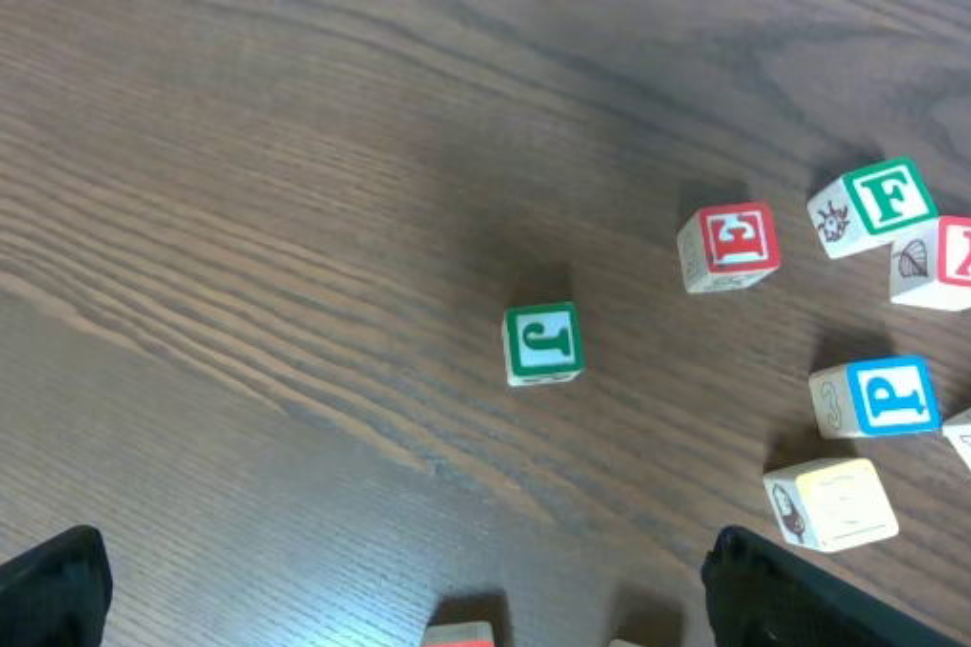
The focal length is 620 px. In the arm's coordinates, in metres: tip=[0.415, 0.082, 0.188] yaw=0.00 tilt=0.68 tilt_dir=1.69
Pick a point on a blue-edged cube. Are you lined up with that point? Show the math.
Blue-edged cube: pixel (874, 394)
Where the gripper would land if it went straight down: (435, 509)
Offset right in the image ~ 0.176 m
Offset up in the image ~ 0.048 m
Image right, in the arm's axes = (cos(yaw), sin(yaw)) = (cos(0.00), sin(0.00)) = (1.000, 0.000)
Image up, in the arm's axes = (-sin(yaw), cos(yaw)) = (0.000, 1.000)
Move = offset right * image right + offset up * image up = 0.176 * (1.000, 0.000) + 0.048 * (0.000, 1.000) = (0.176, 0.048) m
Target = tip + move = (0.415, 0.082) + (0.176, 0.048) = (0.591, 0.130) m
Length of the move = sqrt(0.176**2 + 0.048**2) = 0.182 m
Lined up (within 0.02 m)? 0.182 >= 0.02, so no
